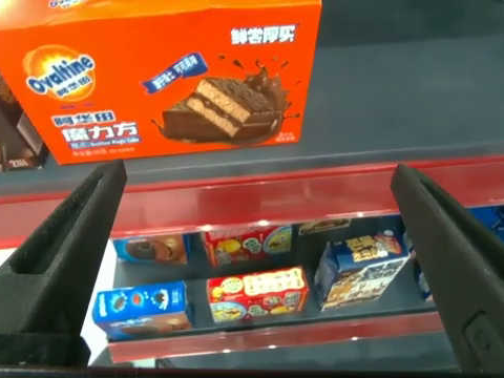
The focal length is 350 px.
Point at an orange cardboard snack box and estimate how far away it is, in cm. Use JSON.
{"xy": [150, 78], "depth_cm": 20.0}
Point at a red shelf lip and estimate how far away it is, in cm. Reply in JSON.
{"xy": [179, 206], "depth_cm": 24.5}
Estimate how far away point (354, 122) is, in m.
0.26
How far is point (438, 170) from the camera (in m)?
0.24
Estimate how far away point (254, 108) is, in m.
0.22
